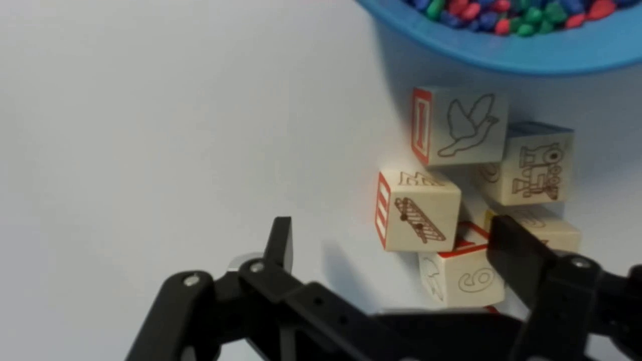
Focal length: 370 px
The physical width of the bird block at x=469, y=128 comes out to 1.5 in.
By my estimate, the train block at x=538, y=168 is 5.9 in from the camera.
The depth at the bird block at x=469, y=128 is 5.7 in.
